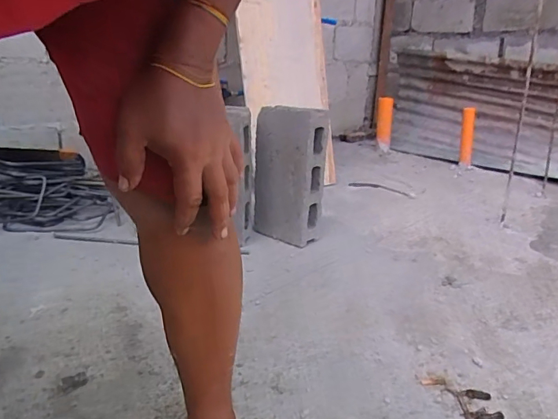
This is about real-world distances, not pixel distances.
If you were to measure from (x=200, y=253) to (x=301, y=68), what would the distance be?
1597 mm

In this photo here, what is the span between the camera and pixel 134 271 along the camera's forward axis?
1.183 m

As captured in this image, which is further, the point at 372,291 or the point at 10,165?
the point at 10,165

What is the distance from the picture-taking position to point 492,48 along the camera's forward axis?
255.6cm

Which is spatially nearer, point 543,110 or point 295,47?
point 295,47

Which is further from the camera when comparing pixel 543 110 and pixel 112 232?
pixel 543 110

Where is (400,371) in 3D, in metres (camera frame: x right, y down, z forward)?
(0.226, 0.301, 0.844)

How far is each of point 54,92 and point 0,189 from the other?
40.7cm

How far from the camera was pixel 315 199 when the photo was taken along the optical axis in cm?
137.2

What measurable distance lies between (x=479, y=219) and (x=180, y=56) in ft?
5.154

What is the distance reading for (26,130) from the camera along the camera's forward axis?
5.367 ft

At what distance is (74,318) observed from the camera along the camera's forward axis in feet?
3.216

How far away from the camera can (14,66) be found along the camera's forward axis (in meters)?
1.559

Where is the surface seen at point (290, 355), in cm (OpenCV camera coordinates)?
(2.3, 28.4, 87.9)

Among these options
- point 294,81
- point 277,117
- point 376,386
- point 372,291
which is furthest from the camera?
point 294,81

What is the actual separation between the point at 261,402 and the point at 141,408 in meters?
0.196

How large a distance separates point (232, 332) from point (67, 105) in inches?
58.60

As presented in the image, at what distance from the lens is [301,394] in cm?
78.8

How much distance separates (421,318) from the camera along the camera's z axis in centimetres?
101.4

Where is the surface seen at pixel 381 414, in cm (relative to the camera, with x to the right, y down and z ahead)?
(16.7, 33.4, 73.8)

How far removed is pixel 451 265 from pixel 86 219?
44.12 inches

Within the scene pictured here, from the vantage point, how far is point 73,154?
1.676 meters

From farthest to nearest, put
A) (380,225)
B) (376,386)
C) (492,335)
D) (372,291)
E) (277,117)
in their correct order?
(380,225), (277,117), (372,291), (492,335), (376,386)
